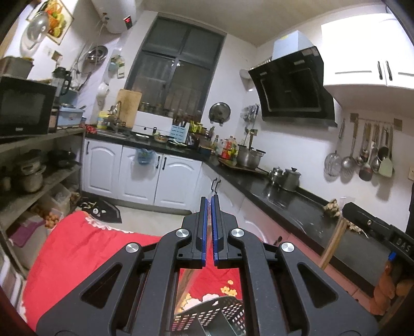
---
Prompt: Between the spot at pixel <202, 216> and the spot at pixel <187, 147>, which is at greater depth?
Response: the spot at pixel <187, 147>

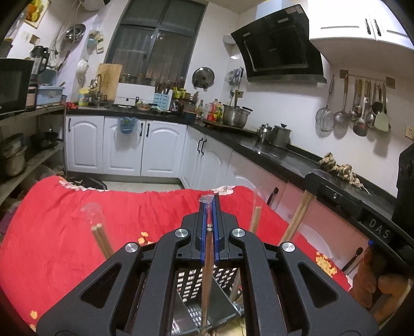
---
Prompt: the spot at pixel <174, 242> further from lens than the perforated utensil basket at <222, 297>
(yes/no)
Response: no

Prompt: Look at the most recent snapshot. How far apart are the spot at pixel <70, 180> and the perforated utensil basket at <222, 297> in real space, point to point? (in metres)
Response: about 1.7 metres

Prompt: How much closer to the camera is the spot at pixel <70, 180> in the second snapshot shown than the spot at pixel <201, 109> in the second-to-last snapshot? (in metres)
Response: 1.0 metres

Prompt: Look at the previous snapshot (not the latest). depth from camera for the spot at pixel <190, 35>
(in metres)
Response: about 1.8 metres

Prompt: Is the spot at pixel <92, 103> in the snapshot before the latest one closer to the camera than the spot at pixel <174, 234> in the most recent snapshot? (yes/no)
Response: no

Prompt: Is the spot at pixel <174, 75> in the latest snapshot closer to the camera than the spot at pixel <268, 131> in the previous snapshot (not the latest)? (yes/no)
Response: no

